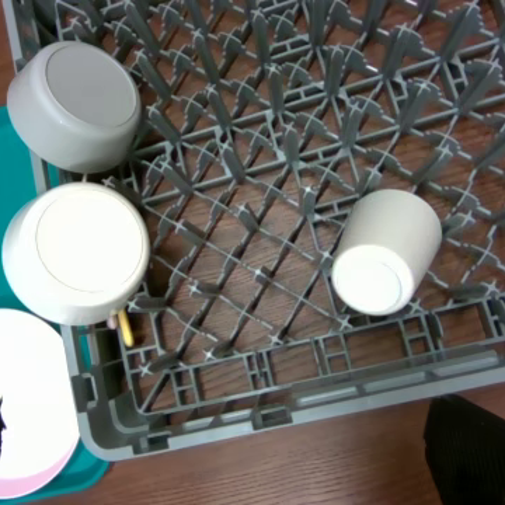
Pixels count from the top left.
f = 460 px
distance camera the white cup near <73, 103>
Use millimeters.

371 millimetres

Sideways adjustment for the white cup near <73, 103>? Use millimeters.

Left: 115 millimetres

